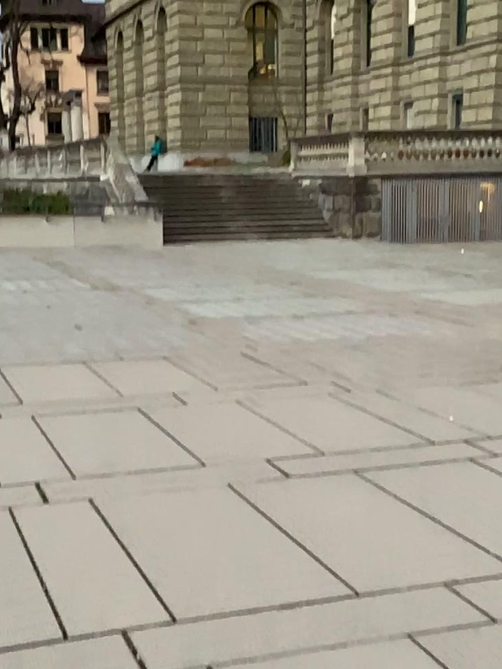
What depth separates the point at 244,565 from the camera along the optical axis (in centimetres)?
456

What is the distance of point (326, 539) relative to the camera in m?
4.91

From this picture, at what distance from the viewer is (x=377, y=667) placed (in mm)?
3555

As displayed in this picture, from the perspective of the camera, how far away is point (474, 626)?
3.90 metres

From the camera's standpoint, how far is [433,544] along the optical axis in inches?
192

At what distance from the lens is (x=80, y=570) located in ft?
14.7

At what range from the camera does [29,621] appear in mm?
3921
